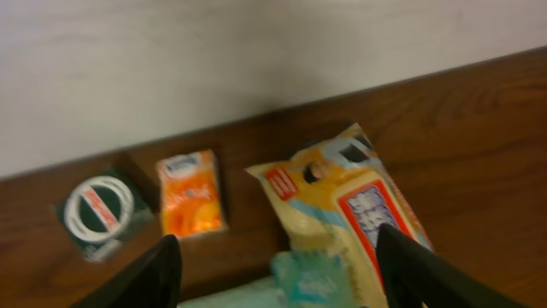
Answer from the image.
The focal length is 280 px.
**do i go right to grab the yellow snack bag at pixel (335, 196)?
1. Yes
2. No**
1.

**Relative to my fingertips, how far to the side is the teal packet at pixel (103, 212)?
1. 0.146 m to the right
2. 0.146 m to the left**
2.

**Suppose you drive the end effector forward by 0.055 m. Would you still come up short of the yellow snack bag at pixel (335, 196)?
1. Yes
2. No**
1.

